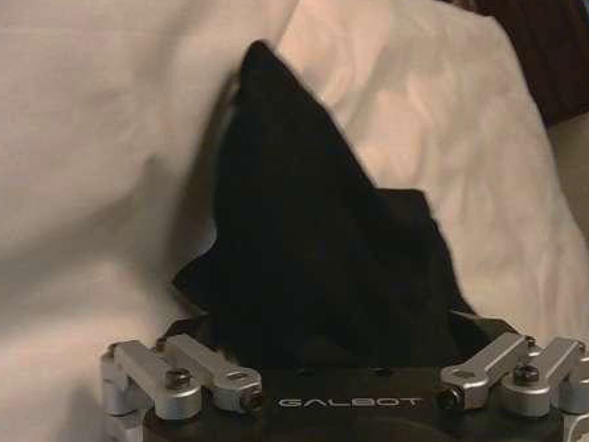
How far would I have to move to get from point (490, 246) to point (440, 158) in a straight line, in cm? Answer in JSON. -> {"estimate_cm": 11.6}
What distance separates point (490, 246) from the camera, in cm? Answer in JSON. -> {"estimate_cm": 49.9}
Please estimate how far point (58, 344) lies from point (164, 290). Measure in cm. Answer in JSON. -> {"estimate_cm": 4.6}
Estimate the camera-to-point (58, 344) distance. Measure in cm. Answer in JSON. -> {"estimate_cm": 15.6}
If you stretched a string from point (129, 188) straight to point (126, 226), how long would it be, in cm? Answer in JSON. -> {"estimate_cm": 1.3}
